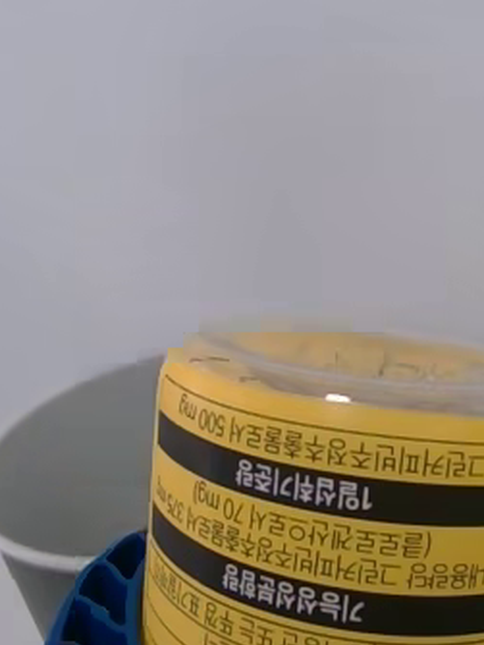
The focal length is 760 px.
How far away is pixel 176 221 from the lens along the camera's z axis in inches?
18.34

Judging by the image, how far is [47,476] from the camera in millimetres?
372

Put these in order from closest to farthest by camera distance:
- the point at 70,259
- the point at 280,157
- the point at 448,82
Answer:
1. the point at 448,82
2. the point at 280,157
3. the point at 70,259

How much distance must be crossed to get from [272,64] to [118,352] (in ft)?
0.777

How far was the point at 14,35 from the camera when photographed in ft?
1.508

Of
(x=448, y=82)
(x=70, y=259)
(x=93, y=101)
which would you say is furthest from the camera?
(x=70, y=259)

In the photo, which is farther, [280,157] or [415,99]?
[280,157]

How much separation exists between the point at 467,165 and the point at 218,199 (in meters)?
0.148

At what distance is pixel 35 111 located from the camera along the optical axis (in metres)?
0.477

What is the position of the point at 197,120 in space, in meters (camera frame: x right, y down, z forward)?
(-0.025, -0.114, 0.426)

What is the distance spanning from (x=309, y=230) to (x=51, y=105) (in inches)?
7.15

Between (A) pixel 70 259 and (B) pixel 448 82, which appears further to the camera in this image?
(A) pixel 70 259

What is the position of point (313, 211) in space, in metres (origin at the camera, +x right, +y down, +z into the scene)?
(0.040, -0.062, 0.418)

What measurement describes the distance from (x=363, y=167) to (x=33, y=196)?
23.3cm

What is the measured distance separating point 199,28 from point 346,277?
0.514 ft

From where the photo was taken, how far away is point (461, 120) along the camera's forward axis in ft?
1.168

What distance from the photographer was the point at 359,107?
1.241 feet

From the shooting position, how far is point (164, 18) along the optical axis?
408 millimetres

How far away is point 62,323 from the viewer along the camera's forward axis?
55.0cm

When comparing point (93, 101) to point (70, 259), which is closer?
point (93, 101)

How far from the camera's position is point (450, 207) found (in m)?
0.378

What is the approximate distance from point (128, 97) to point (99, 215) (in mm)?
83

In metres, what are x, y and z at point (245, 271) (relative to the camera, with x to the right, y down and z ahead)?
(0.003, -0.031, 0.458)
